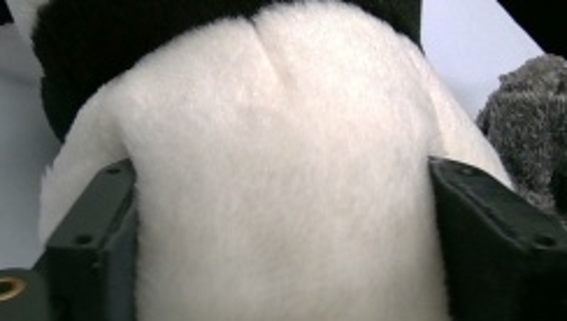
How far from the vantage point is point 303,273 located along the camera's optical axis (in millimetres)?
82

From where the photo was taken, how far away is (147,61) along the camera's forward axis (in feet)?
0.309

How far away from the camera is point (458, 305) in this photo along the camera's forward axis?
0.279 ft

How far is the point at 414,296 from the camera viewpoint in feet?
0.280

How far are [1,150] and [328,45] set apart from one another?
136 millimetres

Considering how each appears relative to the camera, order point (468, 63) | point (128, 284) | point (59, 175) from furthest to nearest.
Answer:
point (468, 63) > point (59, 175) > point (128, 284)

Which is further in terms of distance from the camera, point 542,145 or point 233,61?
point 542,145

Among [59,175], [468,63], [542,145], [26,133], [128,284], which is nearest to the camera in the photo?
[128,284]

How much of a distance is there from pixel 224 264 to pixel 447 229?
1.50 inches

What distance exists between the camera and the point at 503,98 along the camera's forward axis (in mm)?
285

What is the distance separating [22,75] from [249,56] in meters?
0.146

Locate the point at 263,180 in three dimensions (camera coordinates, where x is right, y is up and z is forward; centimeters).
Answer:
(-0.3, -0.3, 8.4)

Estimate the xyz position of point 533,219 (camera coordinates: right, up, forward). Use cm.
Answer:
(3.7, -0.9, 7.7)

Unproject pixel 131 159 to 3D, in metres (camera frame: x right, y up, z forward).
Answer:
(-0.027, 0.000, 0.089)

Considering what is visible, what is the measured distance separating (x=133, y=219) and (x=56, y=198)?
0.032 metres

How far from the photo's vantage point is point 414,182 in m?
0.091

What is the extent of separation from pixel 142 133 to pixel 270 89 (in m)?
0.023

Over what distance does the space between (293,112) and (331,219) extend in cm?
1.9

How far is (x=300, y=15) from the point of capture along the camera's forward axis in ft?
0.303

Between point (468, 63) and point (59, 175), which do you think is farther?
point (468, 63)

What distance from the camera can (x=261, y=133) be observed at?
0.278 feet

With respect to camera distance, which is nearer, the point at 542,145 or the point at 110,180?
the point at 110,180

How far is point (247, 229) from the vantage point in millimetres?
82
